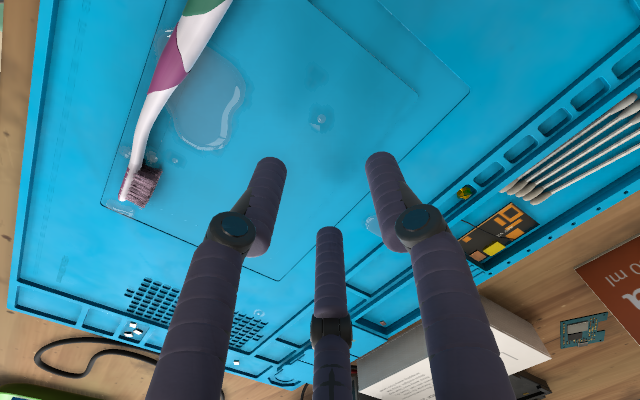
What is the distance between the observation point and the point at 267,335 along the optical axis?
0.289 meters

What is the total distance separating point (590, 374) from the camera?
0.340m

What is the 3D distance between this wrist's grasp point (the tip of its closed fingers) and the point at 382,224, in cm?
3.9

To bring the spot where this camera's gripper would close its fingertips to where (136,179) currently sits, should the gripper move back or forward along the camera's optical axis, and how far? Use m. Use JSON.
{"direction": "forward", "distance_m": 0.035}

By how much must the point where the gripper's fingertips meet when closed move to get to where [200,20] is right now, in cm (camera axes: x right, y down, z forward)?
(-5.1, -7.5, -1.3)

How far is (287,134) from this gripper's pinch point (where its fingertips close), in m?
0.054

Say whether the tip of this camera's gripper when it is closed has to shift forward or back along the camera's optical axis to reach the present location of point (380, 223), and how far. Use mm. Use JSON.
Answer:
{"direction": "back", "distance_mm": 33}

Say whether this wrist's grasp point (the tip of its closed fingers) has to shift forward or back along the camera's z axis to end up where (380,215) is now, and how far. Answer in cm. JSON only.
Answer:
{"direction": "back", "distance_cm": 3.2}

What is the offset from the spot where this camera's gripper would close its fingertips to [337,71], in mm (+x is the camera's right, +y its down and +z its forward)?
(5, -65, 11)

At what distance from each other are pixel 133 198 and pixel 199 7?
0.114 meters

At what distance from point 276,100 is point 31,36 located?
11.5 cm

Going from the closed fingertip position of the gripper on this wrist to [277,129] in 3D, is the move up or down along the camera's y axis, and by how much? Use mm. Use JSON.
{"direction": "up", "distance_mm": 41}

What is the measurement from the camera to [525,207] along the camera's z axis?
189 mm

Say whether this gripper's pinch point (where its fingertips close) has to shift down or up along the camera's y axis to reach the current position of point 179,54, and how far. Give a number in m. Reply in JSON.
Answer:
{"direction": "up", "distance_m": 0.065}

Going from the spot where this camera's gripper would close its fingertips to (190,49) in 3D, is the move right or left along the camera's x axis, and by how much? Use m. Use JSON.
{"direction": "left", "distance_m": 0.058}

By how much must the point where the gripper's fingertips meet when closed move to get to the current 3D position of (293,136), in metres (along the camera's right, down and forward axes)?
(-0.018, -0.038, 0.031)

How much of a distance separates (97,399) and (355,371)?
13.90 inches

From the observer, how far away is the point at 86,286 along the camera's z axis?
245mm

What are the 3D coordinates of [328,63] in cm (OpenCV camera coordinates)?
(0.4, -6.4, 13.8)

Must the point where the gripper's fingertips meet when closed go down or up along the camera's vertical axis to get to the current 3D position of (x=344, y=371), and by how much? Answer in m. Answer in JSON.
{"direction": "down", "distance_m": 0.057}
